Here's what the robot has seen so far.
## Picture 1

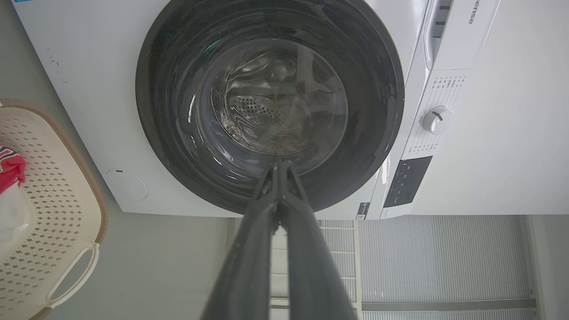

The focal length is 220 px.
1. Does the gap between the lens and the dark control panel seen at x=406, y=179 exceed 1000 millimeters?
No
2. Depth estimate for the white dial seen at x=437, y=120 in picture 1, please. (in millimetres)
Roughly 429 millimeters from the viewpoint.
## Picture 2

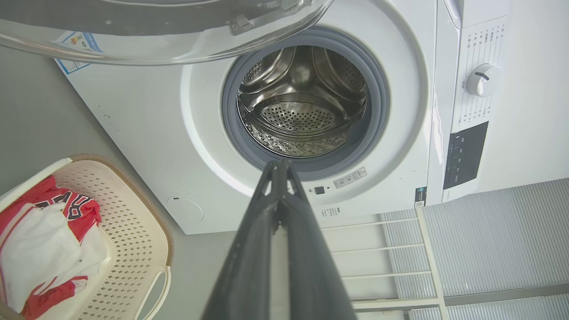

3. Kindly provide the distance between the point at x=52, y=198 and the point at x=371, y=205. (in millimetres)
Close to 640 millimeters.
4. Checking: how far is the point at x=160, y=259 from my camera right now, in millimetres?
About 469 millimeters from the camera.
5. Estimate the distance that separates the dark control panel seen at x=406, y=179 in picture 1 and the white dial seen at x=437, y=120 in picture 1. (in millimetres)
They're about 168 millimeters apart.
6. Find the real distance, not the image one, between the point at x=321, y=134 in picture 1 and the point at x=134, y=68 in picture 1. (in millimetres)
Somewhere around 393 millimeters.
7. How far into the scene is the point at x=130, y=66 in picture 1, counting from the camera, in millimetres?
I'd say 400 millimeters.
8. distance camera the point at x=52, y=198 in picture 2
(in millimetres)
Around 344 millimeters.
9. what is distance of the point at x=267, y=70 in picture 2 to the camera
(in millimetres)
The camera is 775 millimeters from the point at x=267, y=70 in picture 2.
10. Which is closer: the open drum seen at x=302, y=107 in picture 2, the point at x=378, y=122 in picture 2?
the point at x=378, y=122 in picture 2
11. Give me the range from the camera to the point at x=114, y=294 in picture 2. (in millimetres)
That's 421 millimeters.
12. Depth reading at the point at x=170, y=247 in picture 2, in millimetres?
The camera is 475 millimeters from the point at x=170, y=247 in picture 2.
